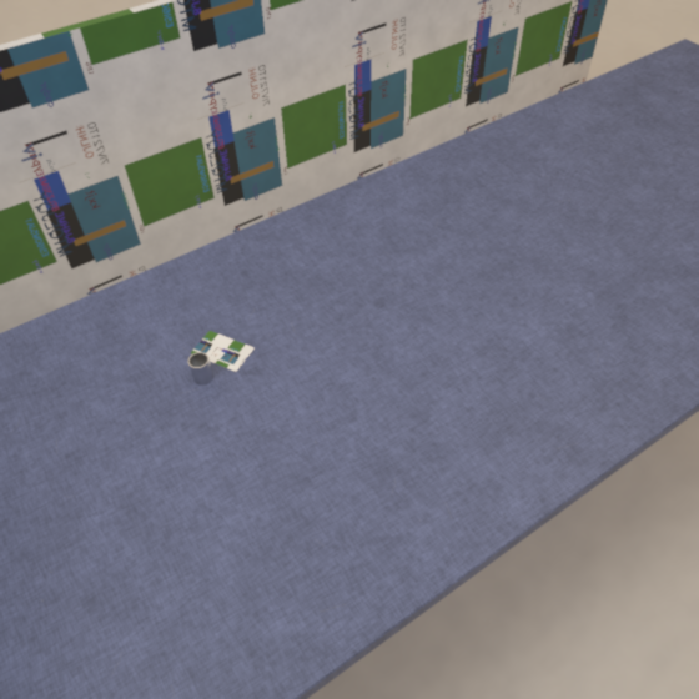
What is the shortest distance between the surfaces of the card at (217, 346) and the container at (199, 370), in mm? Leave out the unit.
14

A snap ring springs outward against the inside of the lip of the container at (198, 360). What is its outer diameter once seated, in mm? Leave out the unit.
27

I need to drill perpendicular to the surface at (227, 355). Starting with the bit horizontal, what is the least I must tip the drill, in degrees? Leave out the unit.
90

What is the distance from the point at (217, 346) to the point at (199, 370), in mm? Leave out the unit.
85

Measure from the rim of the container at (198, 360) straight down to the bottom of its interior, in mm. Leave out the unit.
38

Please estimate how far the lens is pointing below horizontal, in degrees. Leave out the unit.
50

